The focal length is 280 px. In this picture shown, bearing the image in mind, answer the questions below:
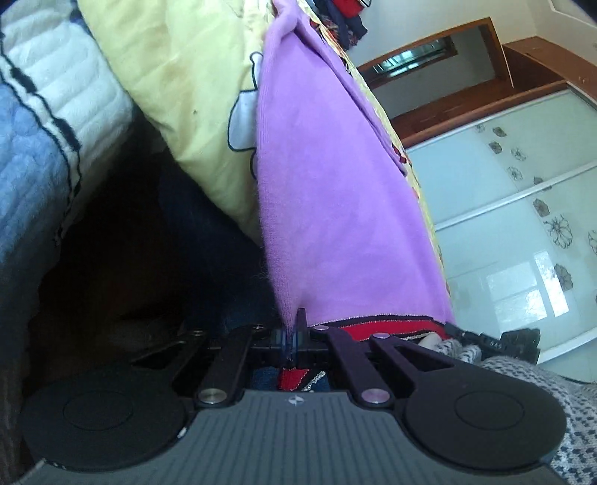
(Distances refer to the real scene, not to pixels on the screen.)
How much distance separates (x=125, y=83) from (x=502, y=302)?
4.017 ft

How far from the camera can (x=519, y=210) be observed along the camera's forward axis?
100.1 centimetres

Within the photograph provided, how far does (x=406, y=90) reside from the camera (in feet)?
10.96

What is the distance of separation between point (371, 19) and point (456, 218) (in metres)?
1.98

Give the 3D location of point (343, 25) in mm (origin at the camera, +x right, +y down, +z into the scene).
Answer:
(370, -1778, 1631)

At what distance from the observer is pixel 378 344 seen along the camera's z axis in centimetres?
8.8

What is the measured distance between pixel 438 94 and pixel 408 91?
0.69 m

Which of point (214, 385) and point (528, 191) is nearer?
point (214, 385)

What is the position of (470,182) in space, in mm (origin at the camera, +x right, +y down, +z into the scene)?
(960, -380, 1281)

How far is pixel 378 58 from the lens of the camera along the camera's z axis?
2.14m

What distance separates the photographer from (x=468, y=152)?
140.3 cm

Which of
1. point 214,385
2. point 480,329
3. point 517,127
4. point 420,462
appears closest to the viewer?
point 420,462

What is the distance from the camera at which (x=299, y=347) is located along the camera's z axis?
10.0 cm

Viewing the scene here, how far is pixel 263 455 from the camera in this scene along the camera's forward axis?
0.137 feet

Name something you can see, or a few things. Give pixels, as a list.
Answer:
- glass wardrobe (522,224)
- red hem band (388,328)

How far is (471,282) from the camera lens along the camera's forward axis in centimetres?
100.0

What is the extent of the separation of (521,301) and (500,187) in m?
0.64

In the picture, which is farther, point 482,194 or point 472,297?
point 482,194
